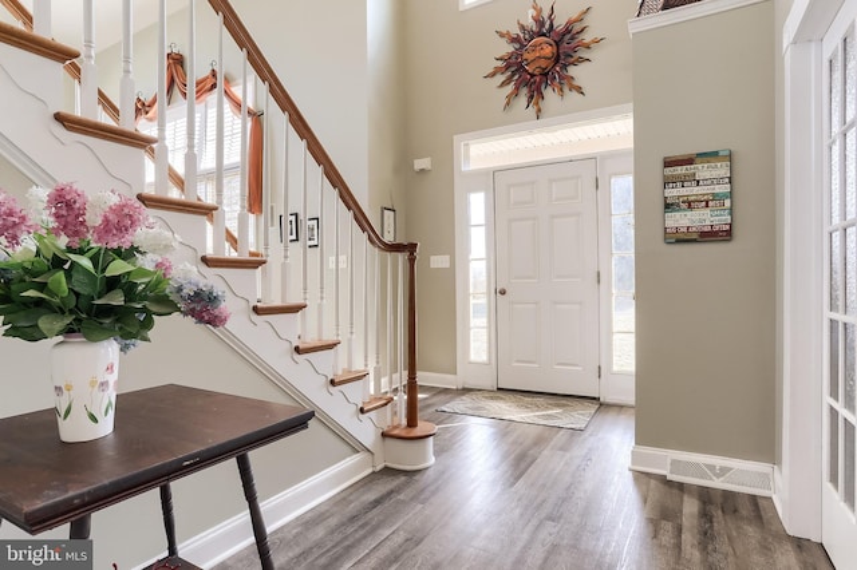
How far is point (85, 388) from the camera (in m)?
0.93
